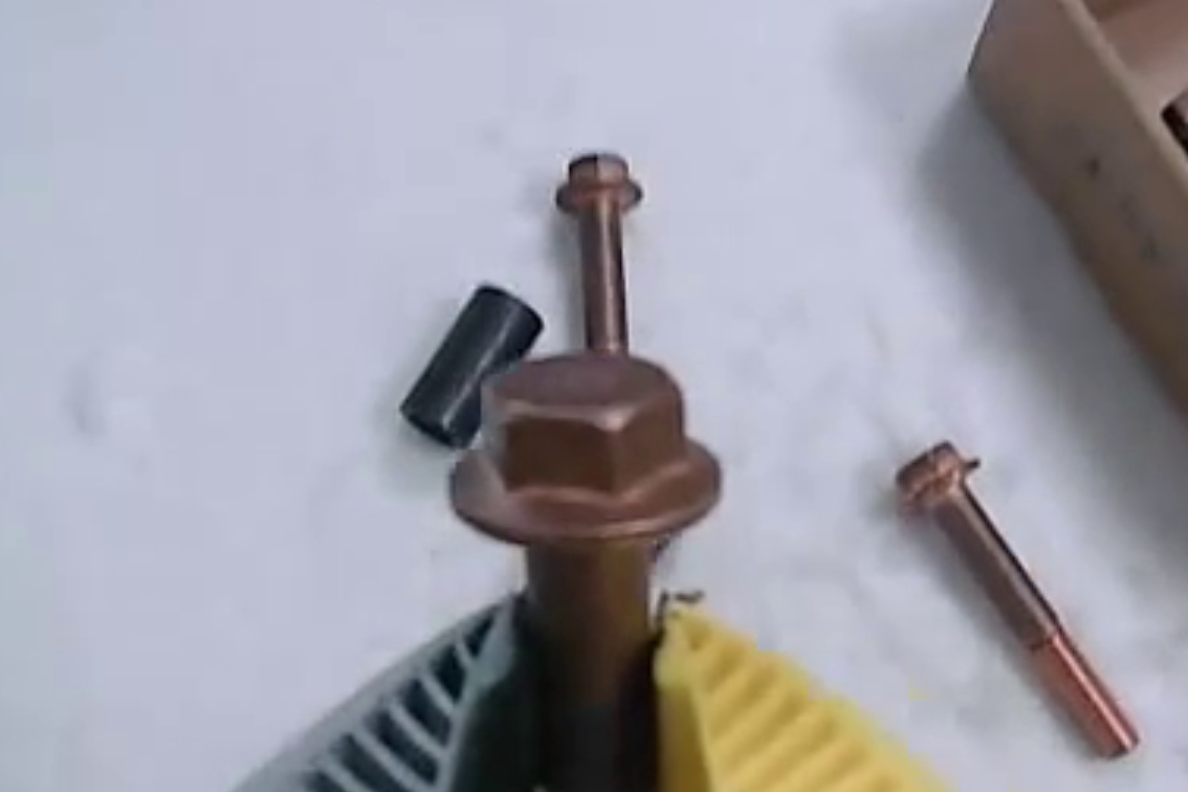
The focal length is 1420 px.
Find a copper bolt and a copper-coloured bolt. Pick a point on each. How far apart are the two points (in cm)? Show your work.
Copper bolt: pixel (931, 485), depth: about 30.6 cm
Copper-coloured bolt: pixel (589, 469), depth: about 11.0 cm
Difference across the image: about 6.5 cm
Depth difference = 30.6 - 11.0 = 19.6 cm
Total distance = sqrt(difference across the image^2 + depth difference^2) = sqrt(6.5^2 + 19.6^2) = 20.6 cm
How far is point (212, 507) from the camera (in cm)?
31.6
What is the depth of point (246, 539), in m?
0.313
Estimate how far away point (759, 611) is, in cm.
30.9
